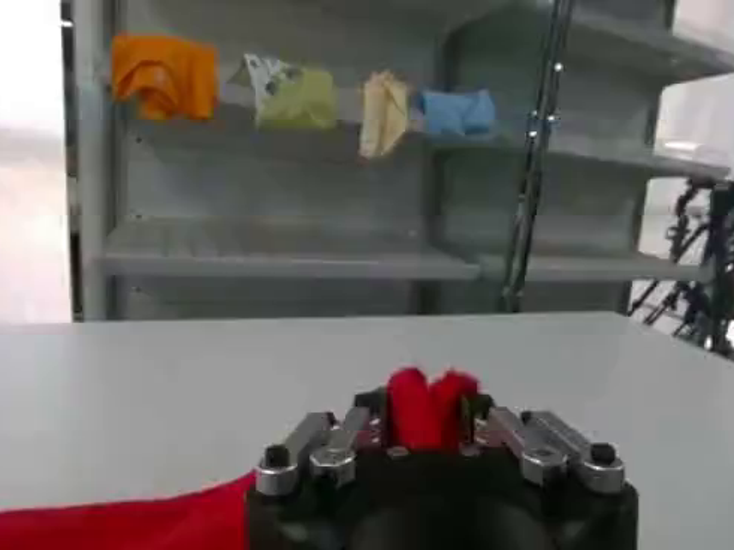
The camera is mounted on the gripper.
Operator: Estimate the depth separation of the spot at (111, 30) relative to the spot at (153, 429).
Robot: 87.6 centimetres
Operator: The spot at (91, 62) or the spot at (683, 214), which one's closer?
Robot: the spot at (91, 62)
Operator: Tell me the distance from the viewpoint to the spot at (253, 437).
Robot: 35.6 centimetres
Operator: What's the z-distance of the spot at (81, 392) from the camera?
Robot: 39.0 centimetres
